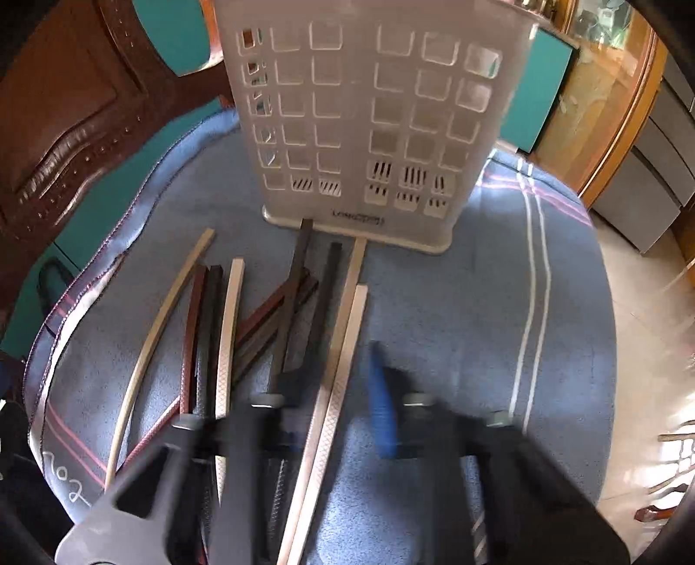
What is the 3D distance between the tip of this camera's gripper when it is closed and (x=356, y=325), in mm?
17

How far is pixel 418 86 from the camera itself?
0.070 meters

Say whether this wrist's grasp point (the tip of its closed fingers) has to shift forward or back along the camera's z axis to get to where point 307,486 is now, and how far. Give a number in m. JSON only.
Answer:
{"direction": "back", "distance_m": 0.033}

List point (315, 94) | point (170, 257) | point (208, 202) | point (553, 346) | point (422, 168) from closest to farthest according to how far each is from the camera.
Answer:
point (315, 94), point (422, 168), point (553, 346), point (170, 257), point (208, 202)

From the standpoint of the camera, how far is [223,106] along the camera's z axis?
0.210m

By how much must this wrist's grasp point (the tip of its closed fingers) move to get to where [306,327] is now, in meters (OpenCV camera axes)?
(-0.020, -0.013, 0.009)

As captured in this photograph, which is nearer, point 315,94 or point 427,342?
point 315,94

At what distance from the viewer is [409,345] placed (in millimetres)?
134

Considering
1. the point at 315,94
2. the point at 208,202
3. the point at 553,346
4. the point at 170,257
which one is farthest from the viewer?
the point at 208,202

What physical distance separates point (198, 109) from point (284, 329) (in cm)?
22.5

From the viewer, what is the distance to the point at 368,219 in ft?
0.486

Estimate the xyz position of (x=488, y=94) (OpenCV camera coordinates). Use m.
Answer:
(0.049, -0.064, 0.064)

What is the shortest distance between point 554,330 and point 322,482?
0.162m

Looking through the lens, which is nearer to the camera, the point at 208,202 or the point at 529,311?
the point at 529,311

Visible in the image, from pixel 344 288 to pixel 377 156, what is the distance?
2.89 inches

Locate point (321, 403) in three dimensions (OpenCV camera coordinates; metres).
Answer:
(-0.010, 0.058, 0.118)

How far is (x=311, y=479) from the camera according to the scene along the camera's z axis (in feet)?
0.321

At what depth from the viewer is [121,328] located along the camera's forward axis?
12.5cm

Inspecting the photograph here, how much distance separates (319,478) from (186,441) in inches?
2.75

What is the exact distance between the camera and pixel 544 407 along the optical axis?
0.363 feet

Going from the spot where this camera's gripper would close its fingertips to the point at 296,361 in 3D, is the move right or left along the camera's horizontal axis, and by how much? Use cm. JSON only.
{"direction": "left", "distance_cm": 2.4}

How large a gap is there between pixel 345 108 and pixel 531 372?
0.544 feet

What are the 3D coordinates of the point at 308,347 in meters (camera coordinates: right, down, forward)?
(-0.017, 0.032, 0.131)

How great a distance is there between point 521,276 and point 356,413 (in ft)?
0.447

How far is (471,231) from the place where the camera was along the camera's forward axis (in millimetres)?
174

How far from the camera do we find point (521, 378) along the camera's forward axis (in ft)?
0.401

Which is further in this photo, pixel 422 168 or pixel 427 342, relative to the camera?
pixel 427 342
